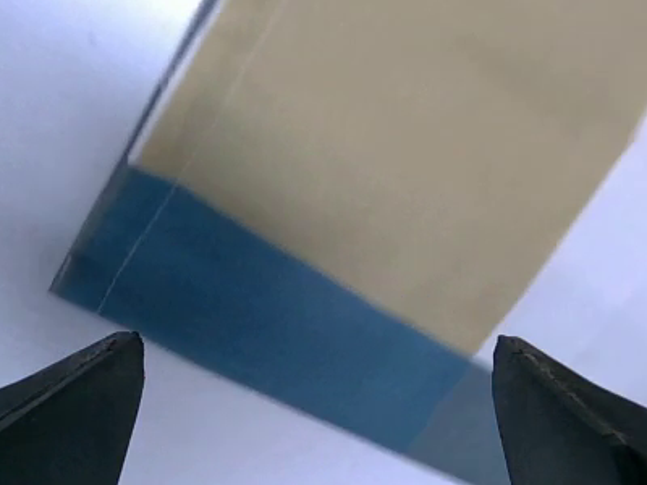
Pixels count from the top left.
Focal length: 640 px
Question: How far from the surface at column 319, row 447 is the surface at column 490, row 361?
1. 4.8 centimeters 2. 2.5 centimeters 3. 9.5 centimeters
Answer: 3

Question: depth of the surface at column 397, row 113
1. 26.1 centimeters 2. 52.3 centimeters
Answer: 1

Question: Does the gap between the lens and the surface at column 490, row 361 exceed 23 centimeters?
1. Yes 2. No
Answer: 1

